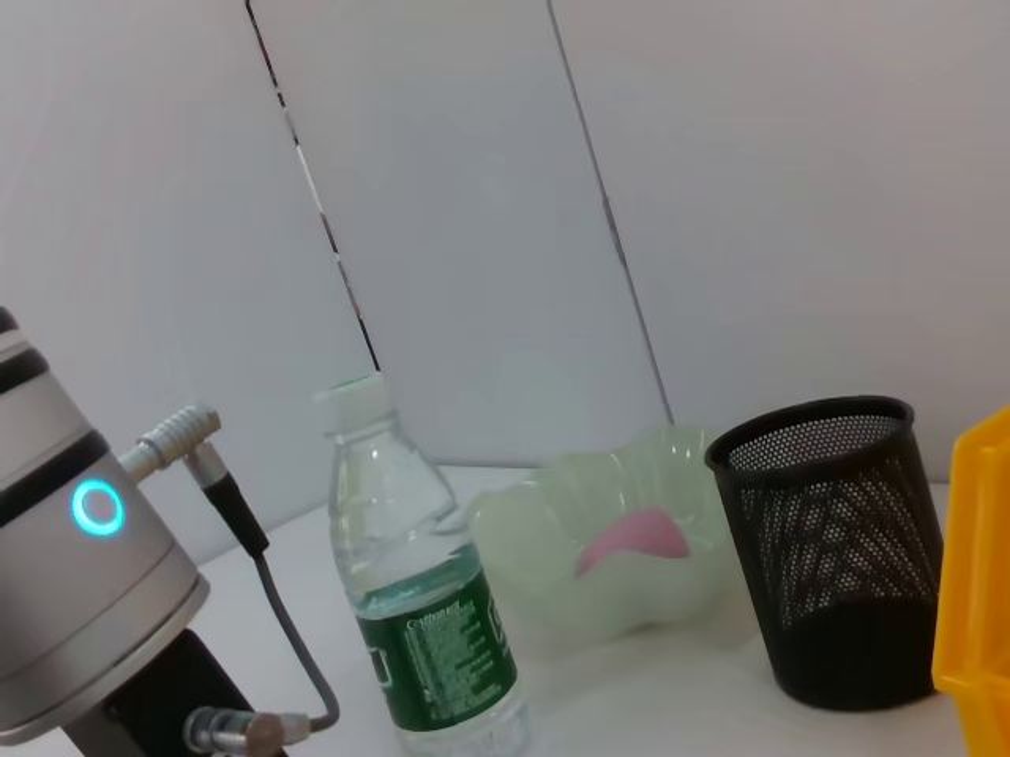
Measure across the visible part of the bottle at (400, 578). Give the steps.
Actual span ≈ 5.9 cm
Endpoints: (347, 598), (478, 551)
Apparent span = √((478 - 347)² + (598 - 551)²) = 139 px
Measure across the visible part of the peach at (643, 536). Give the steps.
Actual span ≈ 5.1 cm
Endpoints: (587, 546), (681, 530)
Apparent span = √((681 - 587)² + (546 - 530)²) = 95 px
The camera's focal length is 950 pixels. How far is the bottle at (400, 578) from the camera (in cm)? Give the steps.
Depth = focal length · actual span / apparent span = 950 · 5.9 / 139 = 40.3 cm
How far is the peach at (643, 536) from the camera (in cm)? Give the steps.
Depth = focal length · actual span / apparent span = 950 · 5.1 / 95 = 51.0 cm
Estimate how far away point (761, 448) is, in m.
0.426
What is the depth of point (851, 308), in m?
0.562
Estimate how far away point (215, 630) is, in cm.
70.8
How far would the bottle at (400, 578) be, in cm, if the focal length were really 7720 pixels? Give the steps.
Depth = focal length · actual span / apparent span = 7720 · 5.9 / 139 = 327.7 cm
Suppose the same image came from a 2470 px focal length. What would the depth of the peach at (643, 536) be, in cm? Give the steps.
Depth = focal length · actual span / apparent span = 2470 · 5.1 / 95 = 132.6 cm
